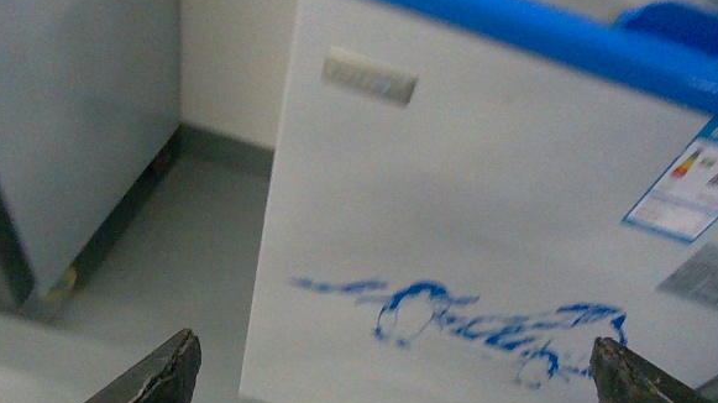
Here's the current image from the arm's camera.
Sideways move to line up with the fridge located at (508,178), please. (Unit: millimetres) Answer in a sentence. To be in line with the fridge located at (508,178), the fingertips should slide 108 mm to the right.
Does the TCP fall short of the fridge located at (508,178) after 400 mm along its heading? no
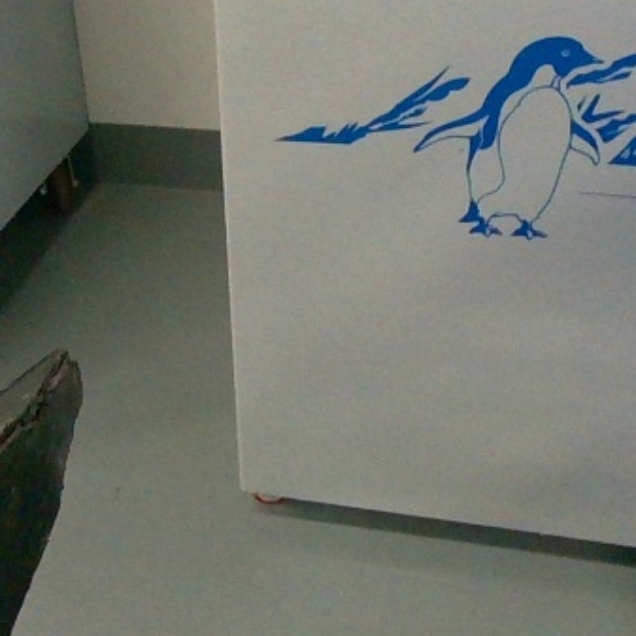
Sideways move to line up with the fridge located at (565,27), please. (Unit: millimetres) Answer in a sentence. To be in line with the fridge located at (565,27), the fingertips should slide 123 mm to the right.
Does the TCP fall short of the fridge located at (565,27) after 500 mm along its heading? no
